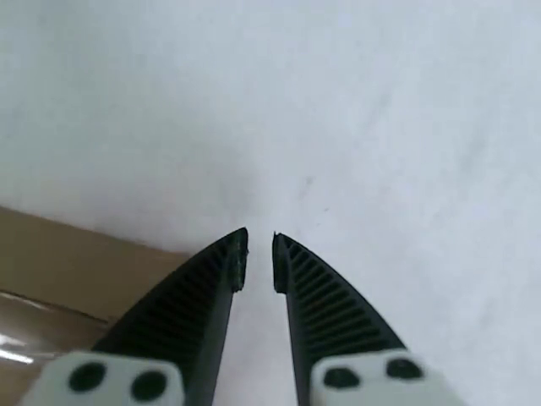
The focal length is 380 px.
Along the viewing direction, how far away is the spot at pixel x=486, y=181? [centimeters]
The depth is 14 cm.

Straight-line distance, the spot at pixel x=188, y=225 to the spot at pixel x=323, y=282? [centimeters]
My estimate is 7 cm.

Work out how far the spot at pixel x=486, y=181 is from the spot at pixel x=128, y=324. [centimeters]
Close to 13 cm.

Depth to the spot at pixel x=35, y=84, please. [centimeters]
15 cm or so.

